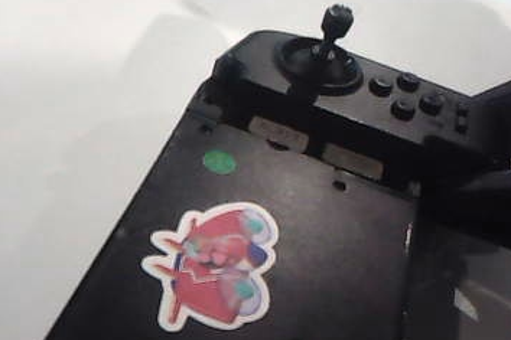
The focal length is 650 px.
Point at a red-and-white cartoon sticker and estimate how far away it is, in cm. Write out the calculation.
Position in the image: (212, 261)
Edges: (143, 268), (272, 264)
Apparent span = √((272 − 143)² + (268 − 264)²) = 129 px
True span ≈ 3.5 cm
Distance from the camera = focal length × true span / apparent span = 650 × 3.5 / 129 = 17.6 cm
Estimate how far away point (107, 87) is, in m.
0.251
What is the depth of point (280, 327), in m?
0.161
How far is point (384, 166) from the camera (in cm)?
21.5
